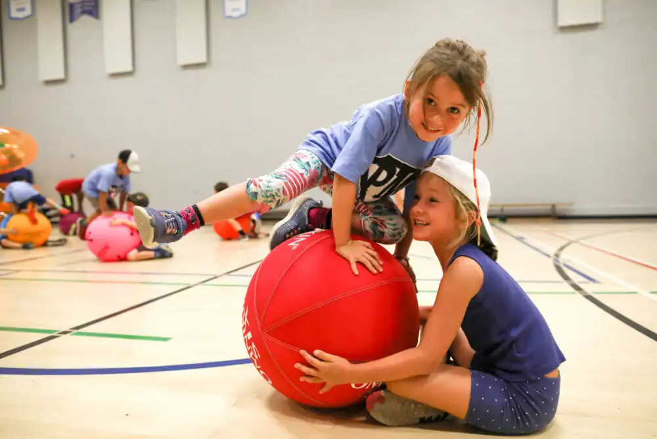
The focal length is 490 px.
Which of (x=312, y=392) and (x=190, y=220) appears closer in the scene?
(x=312, y=392)

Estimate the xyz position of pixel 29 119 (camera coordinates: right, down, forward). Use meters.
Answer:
(-6.24, -2.09, 10.26)

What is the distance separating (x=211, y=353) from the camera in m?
2.15

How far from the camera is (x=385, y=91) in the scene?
27.7 feet

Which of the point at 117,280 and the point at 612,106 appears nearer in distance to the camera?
the point at 117,280

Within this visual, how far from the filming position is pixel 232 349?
7.22ft

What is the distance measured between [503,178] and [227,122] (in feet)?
16.4

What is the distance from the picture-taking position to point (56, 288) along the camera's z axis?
3.59 meters

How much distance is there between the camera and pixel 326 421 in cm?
153

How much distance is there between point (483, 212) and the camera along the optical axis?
152cm

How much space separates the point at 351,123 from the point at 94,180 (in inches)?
212

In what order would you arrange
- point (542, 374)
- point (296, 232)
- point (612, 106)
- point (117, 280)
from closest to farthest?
point (542, 374), point (296, 232), point (117, 280), point (612, 106)

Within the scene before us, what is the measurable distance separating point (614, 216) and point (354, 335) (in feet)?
26.5

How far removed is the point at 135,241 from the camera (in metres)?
4.98

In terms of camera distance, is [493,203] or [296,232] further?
[493,203]

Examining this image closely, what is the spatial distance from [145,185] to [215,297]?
703 centimetres

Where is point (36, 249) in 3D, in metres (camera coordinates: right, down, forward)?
(-3.60, 0.37, 6.05)

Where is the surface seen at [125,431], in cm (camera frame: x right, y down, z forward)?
(-60, 63, 146)

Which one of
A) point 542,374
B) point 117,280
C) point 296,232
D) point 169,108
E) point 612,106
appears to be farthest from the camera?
point 169,108

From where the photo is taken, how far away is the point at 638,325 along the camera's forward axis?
240cm

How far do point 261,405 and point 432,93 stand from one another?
116 cm

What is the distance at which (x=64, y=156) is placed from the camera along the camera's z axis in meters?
10.1

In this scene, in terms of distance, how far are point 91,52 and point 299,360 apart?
1009 cm
